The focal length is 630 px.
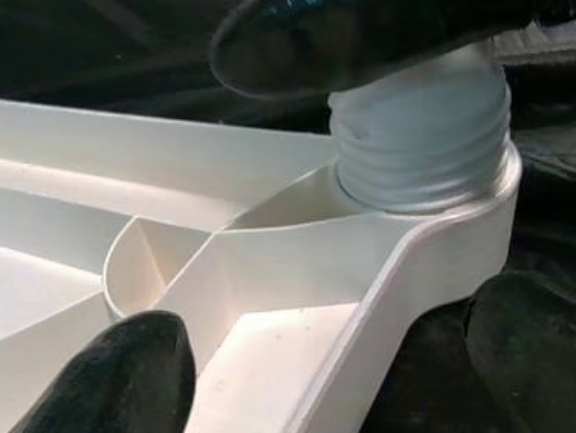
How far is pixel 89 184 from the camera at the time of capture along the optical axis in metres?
0.250

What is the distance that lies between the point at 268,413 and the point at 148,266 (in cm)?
5.6

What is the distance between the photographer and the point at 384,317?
0.475 ft

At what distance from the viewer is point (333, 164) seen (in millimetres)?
175

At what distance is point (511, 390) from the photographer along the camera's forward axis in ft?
0.294

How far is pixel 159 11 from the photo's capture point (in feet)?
1.102

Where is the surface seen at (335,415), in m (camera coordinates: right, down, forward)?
(0.010, 0.041, 0.128)

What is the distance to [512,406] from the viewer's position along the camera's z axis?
9.0 centimetres

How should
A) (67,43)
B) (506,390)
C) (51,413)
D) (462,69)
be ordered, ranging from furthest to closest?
(67,43), (462,69), (506,390), (51,413)

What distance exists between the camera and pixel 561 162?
208 mm

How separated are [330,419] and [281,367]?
0.036 meters

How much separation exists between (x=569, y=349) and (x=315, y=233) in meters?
0.092

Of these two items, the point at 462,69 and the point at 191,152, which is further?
the point at 191,152

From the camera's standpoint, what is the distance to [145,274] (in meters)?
0.175

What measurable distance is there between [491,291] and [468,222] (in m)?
0.058

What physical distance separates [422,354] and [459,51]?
0.075 m

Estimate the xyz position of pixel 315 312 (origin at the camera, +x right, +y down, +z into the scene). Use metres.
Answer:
(0.007, 0.027, 0.172)

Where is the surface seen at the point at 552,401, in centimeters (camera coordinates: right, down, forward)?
(3.3, 2.3, 7.7)

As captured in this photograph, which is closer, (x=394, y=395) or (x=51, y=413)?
(x=51, y=413)

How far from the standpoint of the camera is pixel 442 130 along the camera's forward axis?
0.467ft

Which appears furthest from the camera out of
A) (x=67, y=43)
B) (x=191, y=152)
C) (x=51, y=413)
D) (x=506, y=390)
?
(x=67, y=43)

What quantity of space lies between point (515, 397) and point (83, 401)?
0.195ft

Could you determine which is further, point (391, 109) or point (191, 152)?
point (191, 152)
